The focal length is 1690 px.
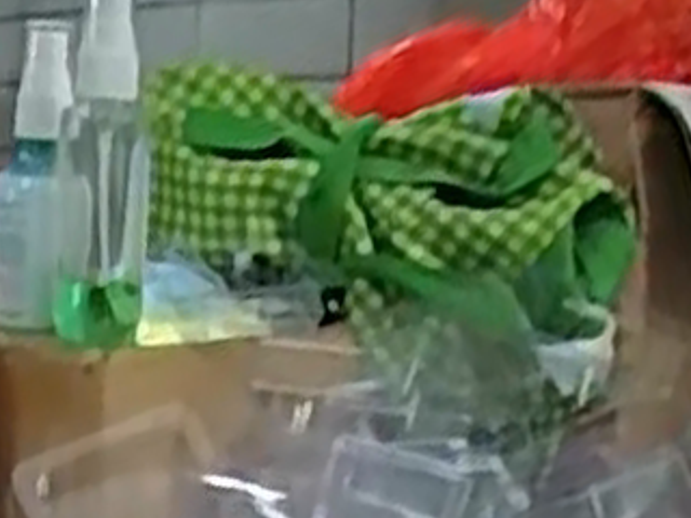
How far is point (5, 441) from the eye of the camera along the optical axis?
25.47 inches

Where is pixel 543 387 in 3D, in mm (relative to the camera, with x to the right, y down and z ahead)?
(76, 51, 678)

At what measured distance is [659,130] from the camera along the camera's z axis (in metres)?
0.800

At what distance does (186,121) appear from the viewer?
2.511ft

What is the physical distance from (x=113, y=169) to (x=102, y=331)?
6.4 cm

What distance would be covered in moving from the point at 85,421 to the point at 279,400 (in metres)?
0.075

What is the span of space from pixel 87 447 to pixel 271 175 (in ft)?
0.575

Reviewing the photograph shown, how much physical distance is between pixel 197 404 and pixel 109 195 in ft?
0.305

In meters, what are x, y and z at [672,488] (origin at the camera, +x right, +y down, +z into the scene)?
(0.125, 0.090, 0.679)

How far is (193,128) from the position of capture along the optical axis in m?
0.767

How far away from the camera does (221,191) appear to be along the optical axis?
73.9 cm

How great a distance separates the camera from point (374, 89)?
2.886 ft

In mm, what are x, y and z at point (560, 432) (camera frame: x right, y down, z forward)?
(85, 71, 701)

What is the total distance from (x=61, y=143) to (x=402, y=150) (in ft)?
0.511

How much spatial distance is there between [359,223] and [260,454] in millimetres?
129

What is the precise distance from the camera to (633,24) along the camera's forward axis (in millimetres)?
864

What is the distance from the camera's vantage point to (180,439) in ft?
2.034

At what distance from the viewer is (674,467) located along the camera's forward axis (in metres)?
0.687
